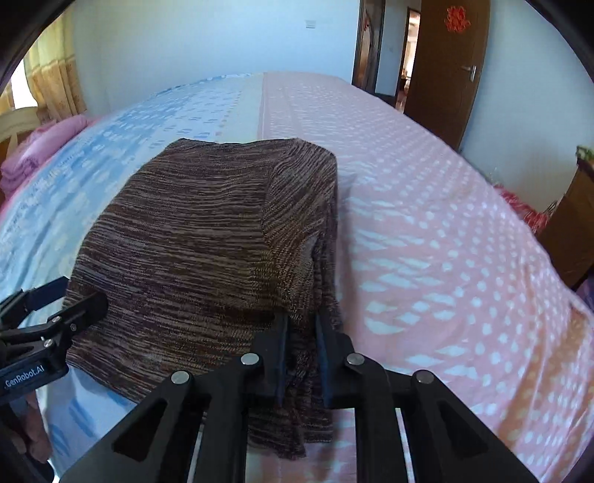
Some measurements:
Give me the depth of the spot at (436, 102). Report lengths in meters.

1.502 m

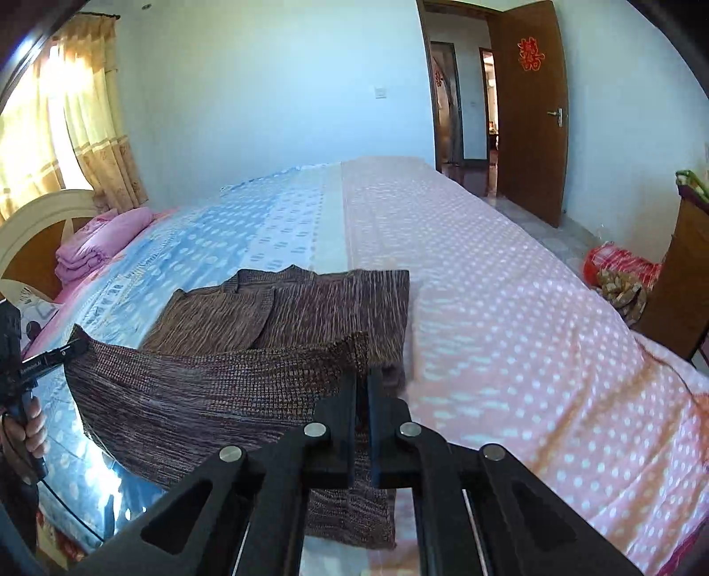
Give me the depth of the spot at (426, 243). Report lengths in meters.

0.450 m

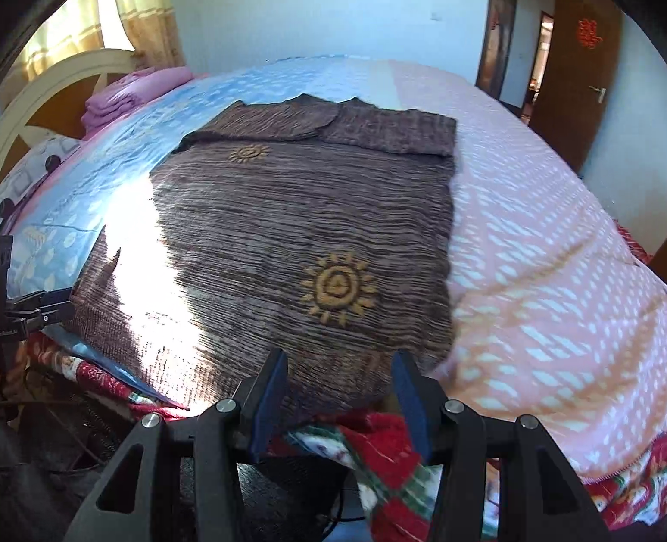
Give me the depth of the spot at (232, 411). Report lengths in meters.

0.066 m

